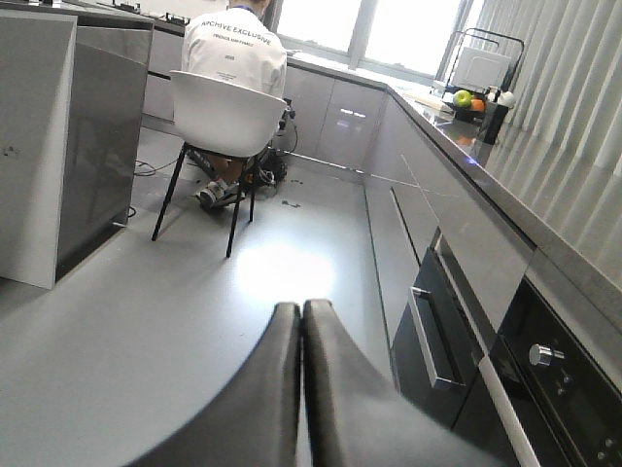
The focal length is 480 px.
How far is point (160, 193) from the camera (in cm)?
276.8
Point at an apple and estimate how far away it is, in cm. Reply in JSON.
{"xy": [463, 97], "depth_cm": 222.2}
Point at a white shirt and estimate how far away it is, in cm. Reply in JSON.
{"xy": [229, 48], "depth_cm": 198.7}
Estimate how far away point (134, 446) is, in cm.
119.3
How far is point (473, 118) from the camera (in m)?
2.27
